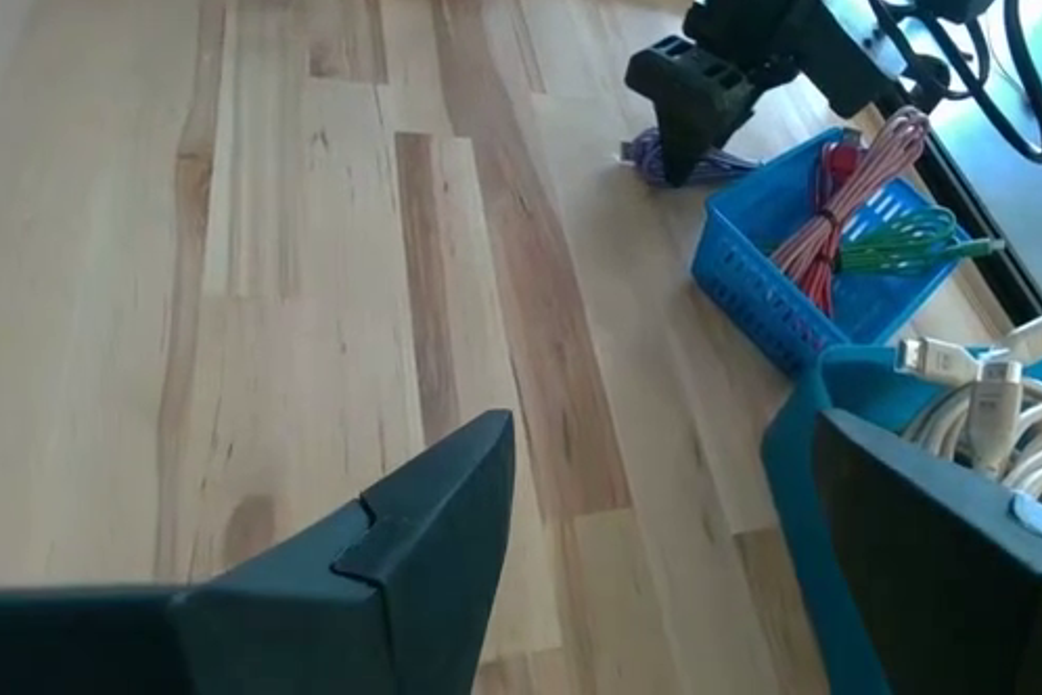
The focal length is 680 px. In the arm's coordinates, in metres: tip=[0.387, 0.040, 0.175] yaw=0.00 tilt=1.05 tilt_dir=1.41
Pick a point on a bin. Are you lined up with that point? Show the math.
Bin: at (819, 457)
Going straight down, the gripper lands at: (503, 662)
Error right in the picture ~ 0.020 m
Error up in the picture ~ -0.005 m (as if seen from straight overhead; perspective puts the point's pixel above the landing spot)
Picture right, in the arm's axes = (cos(yaw), sin(yaw)) = (cos(0.00), sin(0.00)) = (1.000, 0.000)
Picture up, in the arm's axes = (-sin(yaw), cos(yaw)) = (0.000, 1.000)
Move = error right * picture right + error up * picture up = 0.020 * (1.000, 0.000) + (-0.005) * (0.000, 1.000) = (0.020, -0.005) m
New position = tip + move = (0.387, 0.040) + (0.020, -0.005) = (0.407, 0.035) m
Length of the move = sqrt(0.020**2 + (-0.005)**2) = 0.021 m
Lined up (within 0.02 m)? 0.021 >= 0.02, so no
